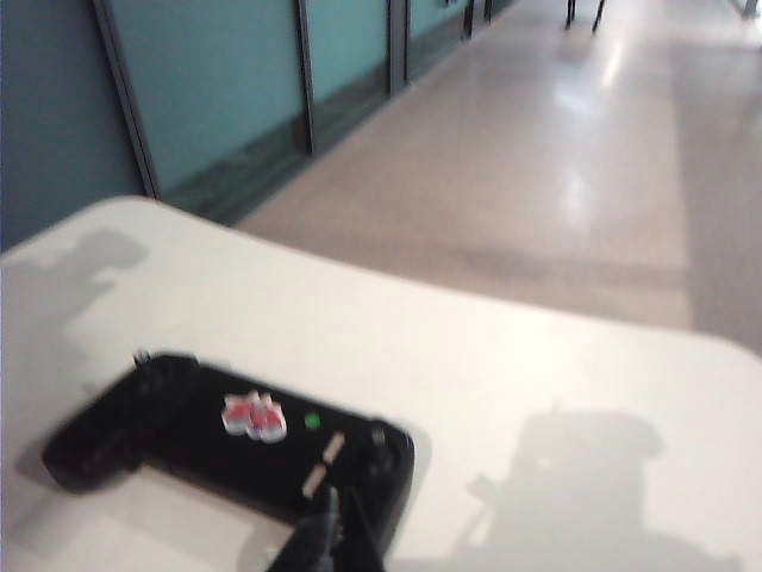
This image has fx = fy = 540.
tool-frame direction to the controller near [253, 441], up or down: down
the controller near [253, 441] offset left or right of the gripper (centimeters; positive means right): -8.0
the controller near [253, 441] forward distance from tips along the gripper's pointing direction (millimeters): 177
